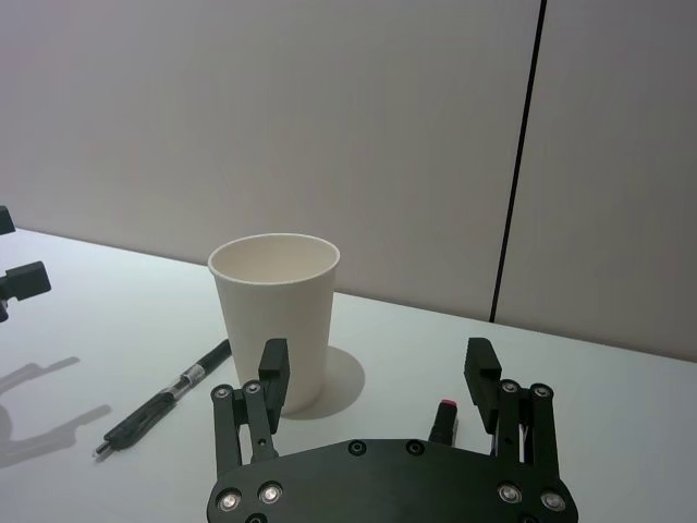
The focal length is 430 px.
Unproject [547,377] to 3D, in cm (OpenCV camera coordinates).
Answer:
(16.3, 9.6, 35.2)

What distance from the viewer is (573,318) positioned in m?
0.403

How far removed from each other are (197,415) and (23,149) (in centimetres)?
51.6

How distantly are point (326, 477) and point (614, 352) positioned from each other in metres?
0.371

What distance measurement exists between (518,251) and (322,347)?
211mm

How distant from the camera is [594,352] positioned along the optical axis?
15.20 inches

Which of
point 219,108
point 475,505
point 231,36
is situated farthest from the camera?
point 219,108

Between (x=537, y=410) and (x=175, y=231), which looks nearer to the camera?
(x=537, y=410)

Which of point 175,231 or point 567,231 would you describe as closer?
point 567,231

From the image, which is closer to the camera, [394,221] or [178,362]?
[178,362]

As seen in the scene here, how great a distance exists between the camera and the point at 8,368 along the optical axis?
13.96 inches

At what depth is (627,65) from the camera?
1.034 feet

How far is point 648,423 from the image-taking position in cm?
30.7

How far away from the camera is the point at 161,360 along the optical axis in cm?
36.6

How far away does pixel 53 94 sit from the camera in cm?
52.9

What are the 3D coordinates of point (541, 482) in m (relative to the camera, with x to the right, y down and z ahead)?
(0.048, 0.056, 0.108)

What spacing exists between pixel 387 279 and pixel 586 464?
246 mm

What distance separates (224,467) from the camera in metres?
0.124

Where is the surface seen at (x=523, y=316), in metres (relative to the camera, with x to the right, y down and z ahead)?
(0.170, 0.054, 0.421)

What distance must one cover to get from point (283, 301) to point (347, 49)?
251 mm

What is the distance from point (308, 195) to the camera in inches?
17.96

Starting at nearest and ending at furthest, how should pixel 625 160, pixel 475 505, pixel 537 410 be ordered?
pixel 475 505 < pixel 537 410 < pixel 625 160

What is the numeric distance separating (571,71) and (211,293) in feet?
1.315
